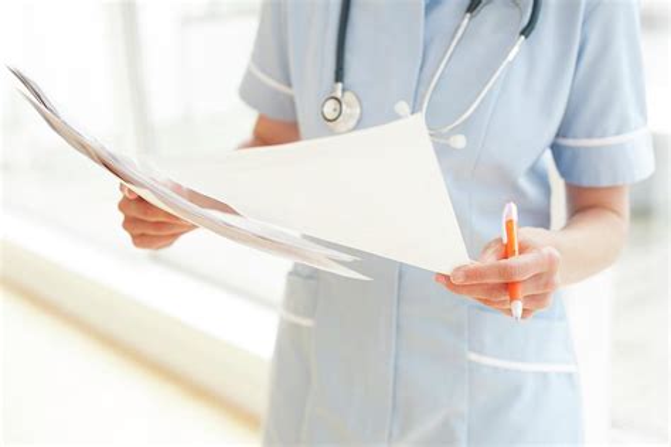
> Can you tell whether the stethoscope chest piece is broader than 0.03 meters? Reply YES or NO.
YES.
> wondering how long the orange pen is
About 0.13 meters.
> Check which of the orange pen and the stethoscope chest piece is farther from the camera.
The stethoscope chest piece.
